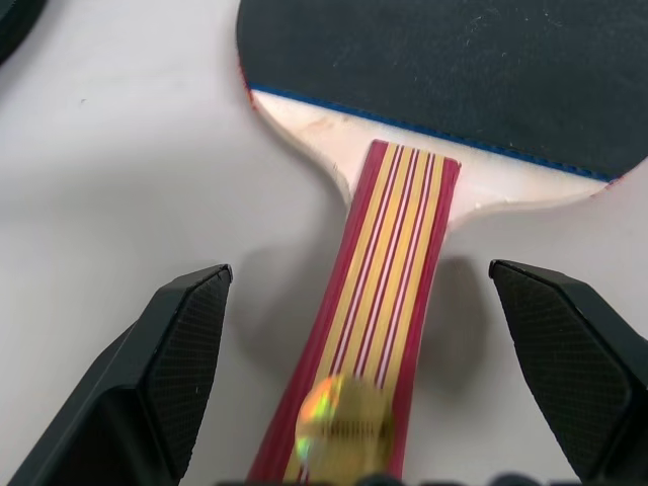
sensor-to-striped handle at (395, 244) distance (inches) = 4
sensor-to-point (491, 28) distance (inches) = 5
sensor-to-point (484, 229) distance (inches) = 5
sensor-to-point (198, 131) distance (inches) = 5
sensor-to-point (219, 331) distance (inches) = 3
